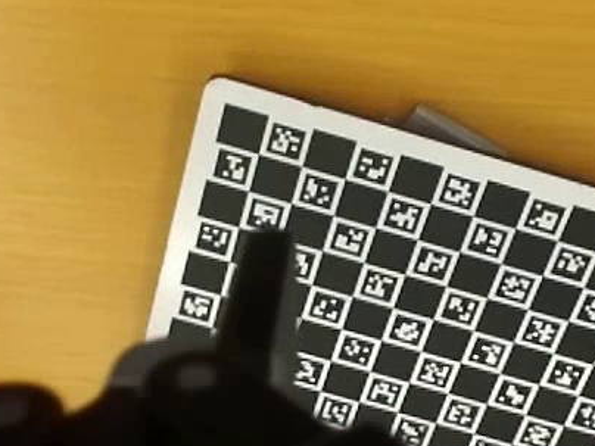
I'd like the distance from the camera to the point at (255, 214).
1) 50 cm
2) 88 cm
1)
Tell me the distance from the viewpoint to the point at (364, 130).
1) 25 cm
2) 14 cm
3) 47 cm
3)
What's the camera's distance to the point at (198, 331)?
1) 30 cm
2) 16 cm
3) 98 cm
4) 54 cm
4)
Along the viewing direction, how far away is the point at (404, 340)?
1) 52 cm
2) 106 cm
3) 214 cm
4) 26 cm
1)
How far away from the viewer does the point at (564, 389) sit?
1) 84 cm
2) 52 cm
2)
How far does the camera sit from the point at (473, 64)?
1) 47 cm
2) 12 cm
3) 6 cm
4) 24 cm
1)
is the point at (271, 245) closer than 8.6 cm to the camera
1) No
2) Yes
1)
